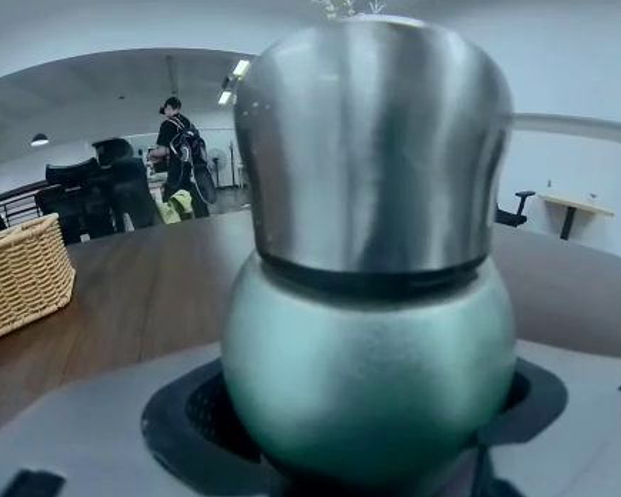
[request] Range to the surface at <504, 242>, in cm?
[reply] 28
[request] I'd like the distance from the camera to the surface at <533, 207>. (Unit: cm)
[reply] 142
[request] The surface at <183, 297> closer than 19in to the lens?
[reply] yes
